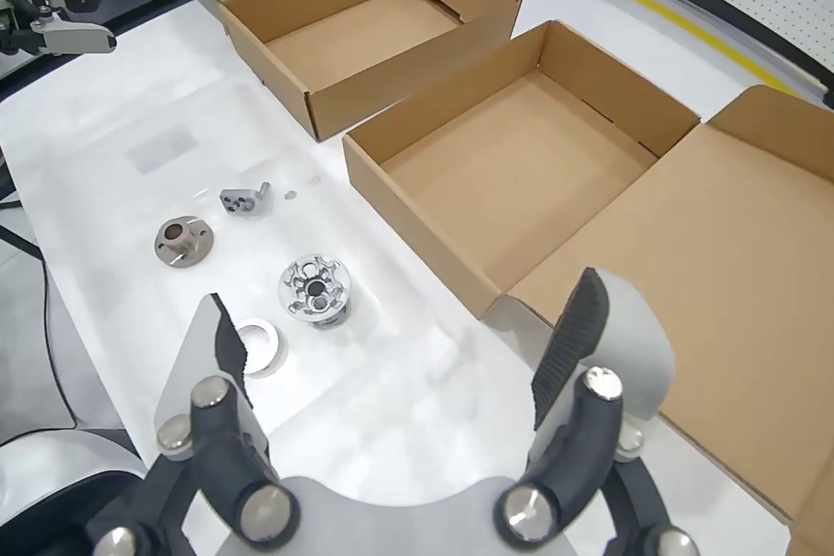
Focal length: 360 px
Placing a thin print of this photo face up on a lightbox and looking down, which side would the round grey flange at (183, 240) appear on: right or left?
left
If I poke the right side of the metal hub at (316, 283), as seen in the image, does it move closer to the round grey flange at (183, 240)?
yes
